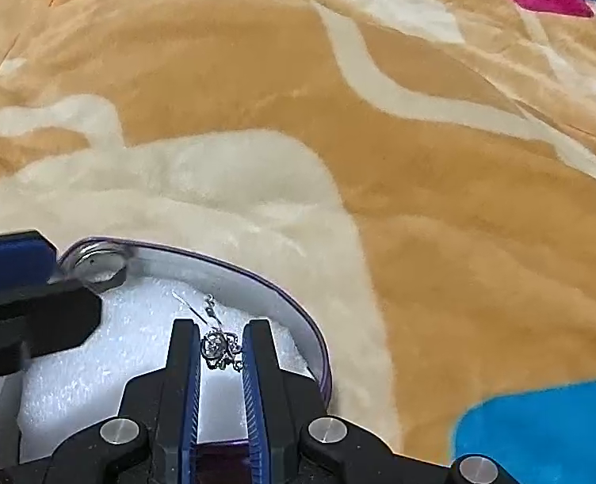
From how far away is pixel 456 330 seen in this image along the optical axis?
0.17 meters

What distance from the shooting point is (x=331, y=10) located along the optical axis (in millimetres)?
270

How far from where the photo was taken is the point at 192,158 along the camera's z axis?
21.4 centimetres

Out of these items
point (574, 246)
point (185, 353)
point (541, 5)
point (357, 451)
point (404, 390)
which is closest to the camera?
point (357, 451)

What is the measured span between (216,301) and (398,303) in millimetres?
65

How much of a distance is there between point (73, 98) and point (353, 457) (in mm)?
233

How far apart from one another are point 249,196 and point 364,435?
0.14m

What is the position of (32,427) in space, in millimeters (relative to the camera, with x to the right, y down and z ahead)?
(-73, 54, 117)

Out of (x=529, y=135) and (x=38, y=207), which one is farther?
(x=529, y=135)

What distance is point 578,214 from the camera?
0.20 metres

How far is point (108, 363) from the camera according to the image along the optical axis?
0.14 metres

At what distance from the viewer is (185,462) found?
0.245 feet

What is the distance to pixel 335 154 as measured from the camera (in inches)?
8.39

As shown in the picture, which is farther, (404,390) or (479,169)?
(479,169)

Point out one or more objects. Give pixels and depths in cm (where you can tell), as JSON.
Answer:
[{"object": "silver trinket", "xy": [216, 347], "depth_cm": 14.5}, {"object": "ring", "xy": [96, 263]}]

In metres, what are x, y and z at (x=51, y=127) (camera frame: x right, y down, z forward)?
(-0.129, -0.061, 0.229)

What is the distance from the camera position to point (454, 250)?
7.29 inches

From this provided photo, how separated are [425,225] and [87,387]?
0.14 m
